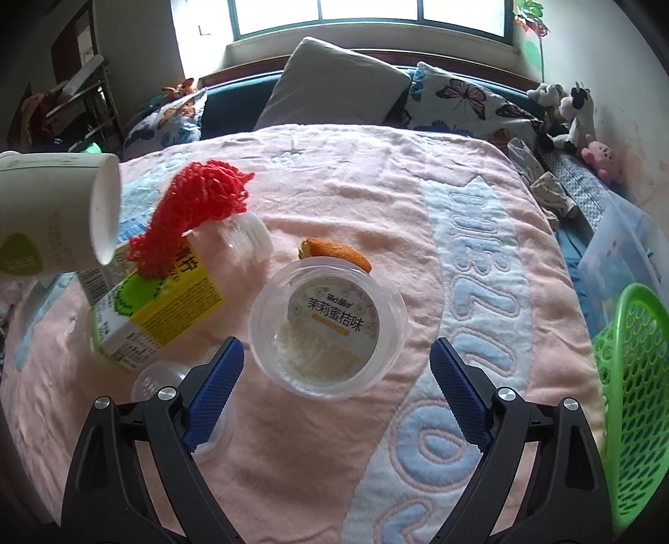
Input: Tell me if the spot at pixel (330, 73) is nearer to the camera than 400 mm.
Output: nope
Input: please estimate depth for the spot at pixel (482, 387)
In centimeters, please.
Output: 7.3 cm.
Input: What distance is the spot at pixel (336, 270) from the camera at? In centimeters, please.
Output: 12.7 cm.
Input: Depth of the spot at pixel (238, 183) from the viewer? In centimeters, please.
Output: The depth is 16.8 cm.
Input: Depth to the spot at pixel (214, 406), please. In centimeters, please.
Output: Approximately 7.6 cm.
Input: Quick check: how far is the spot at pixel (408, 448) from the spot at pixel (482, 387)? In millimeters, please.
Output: Close to 67 mm.
